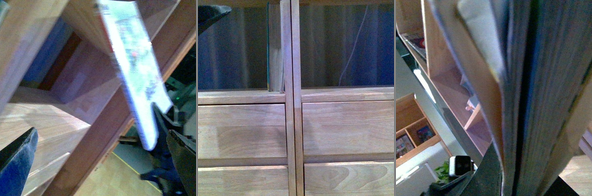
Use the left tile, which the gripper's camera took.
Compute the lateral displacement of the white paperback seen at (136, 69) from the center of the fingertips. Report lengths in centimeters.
The left/right displacement of the white paperback seen at (136, 69) relative to the tool tip is 7.3 cm to the right.
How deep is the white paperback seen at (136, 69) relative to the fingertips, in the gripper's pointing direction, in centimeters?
The remaining forward travel before the fingers are even with the white paperback seen at (136, 69) is 18.1 cm.
